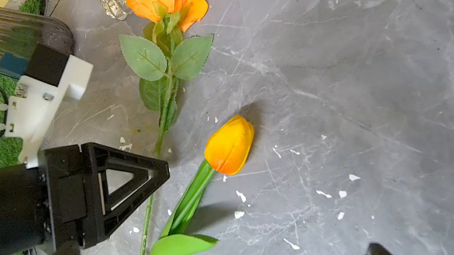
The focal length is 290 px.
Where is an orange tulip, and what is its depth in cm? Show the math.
Location: (229, 142)
Opposite edges: (213, 168), (249, 123)
Apparent span = √((249 - 213)² + (168 - 123)²) = 58 px
Actual span ≈ 4.4 cm
Depth = focal length × actual span / apparent span = 290 × 4.4 / 58 = 22.0 cm
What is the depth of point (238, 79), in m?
0.266
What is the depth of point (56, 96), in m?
0.227
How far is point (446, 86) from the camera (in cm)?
17.7
